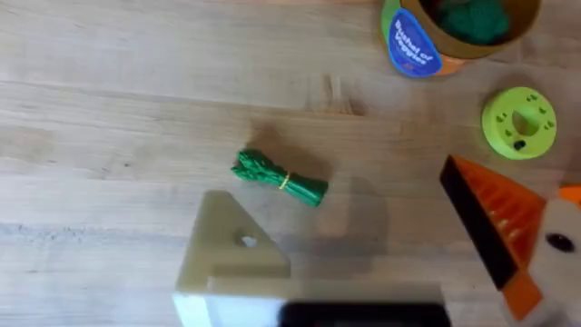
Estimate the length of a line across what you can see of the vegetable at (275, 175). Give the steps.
Actual size: about 9.4 cm
Edge pixels: (237, 159), (323, 196)
Size in the image = sqrt((323 - 237)^2 + (196 - 159)^2) = 94 px
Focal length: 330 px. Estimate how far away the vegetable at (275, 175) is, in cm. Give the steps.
Depth = focal length * actual size / size in the image = 330 * 9.4 / 94 = 33.0 cm
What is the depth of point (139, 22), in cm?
36.0
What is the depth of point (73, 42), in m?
0.344
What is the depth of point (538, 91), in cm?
43.2
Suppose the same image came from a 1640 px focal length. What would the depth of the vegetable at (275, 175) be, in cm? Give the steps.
Depth = focal length * actual size / size in the image = 1640 * 9.4 / 94 = 164.0 cm
